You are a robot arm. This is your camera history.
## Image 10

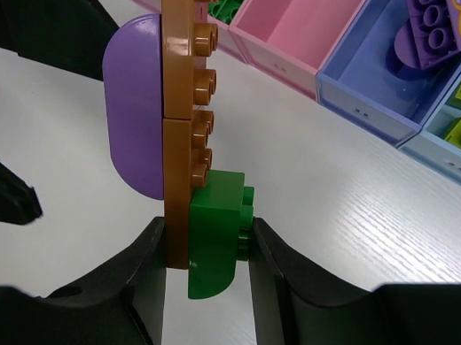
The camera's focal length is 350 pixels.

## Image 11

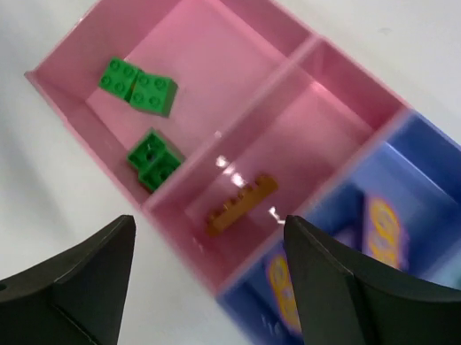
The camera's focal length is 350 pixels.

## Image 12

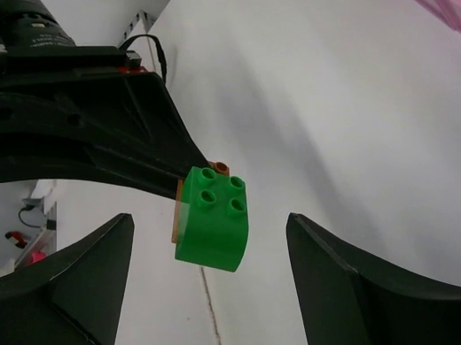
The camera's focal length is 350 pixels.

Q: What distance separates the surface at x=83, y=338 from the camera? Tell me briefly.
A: It's roughly 92mm from the lens.
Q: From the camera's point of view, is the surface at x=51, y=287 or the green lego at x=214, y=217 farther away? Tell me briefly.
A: That would be the green lego at x=214, y=217.
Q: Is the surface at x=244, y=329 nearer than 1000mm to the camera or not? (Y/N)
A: Y
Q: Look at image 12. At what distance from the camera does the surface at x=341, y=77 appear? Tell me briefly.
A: Roughly 397mm from the viewpoint.
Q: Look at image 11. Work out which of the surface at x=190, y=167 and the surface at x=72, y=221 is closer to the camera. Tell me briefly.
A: the surface at x=190, y=167
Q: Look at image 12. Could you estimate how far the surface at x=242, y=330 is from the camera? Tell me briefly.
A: The camera is 416mm from the surface at x=242, y=330.
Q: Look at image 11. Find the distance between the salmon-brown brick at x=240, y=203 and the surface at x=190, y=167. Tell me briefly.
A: I'd say 48mm.
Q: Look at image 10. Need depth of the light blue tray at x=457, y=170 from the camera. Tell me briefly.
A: 248mm.
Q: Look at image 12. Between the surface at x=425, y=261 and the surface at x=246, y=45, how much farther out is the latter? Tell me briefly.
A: That's about 231mm.
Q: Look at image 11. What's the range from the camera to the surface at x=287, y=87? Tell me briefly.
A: Depth: 255mm.
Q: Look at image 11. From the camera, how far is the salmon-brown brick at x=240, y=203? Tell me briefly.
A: 256mm from the camera.
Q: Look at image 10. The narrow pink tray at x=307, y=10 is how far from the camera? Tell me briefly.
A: Close to 313mm.
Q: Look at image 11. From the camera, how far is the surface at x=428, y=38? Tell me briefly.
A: About 286mm.
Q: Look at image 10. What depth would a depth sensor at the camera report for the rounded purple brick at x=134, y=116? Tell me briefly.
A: The camera is 113mm from the rounded purple brick at x=134, y=116.
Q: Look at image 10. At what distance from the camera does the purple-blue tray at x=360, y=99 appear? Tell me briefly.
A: Looks like 228mm.
